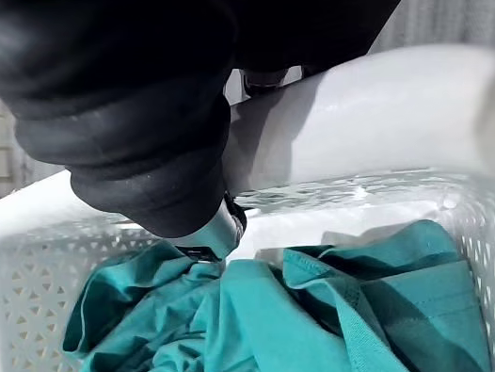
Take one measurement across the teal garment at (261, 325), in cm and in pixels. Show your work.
Physical size ~ 24.5 cm
Edges: (69, 325), (482, 325)
Apparent size = 482 - 69 = 413 px
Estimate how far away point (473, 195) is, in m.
0.12
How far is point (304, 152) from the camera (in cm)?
7.8
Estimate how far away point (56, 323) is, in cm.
20.6
